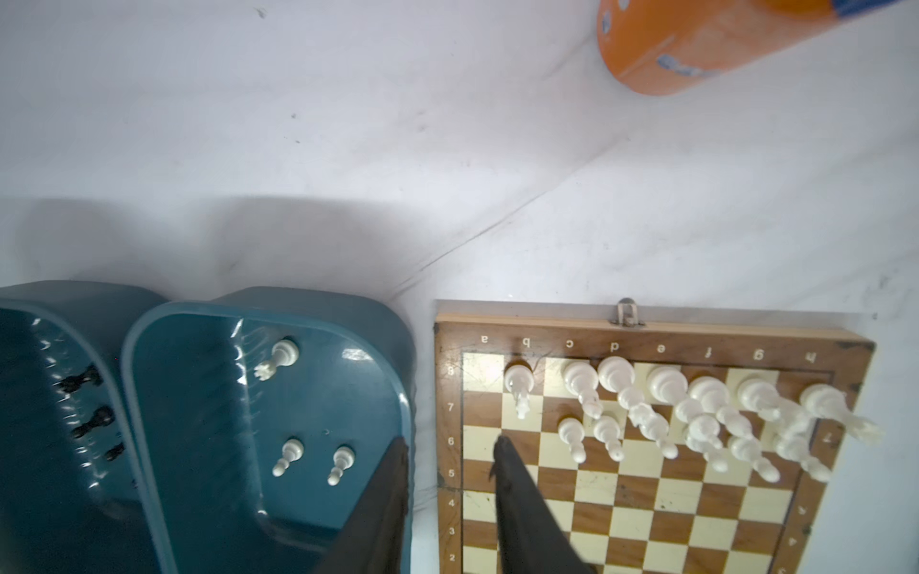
Input: To push the dark teal plastic tray seen at (x=234, y=519) out of the shot without it ever being centred, should the camera turn left or right?
Output: right
Input: Would you disagree or agree with calling it a mistake to say the white pawn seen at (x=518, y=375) is left of the gripper from the camera's view?
Output: agree
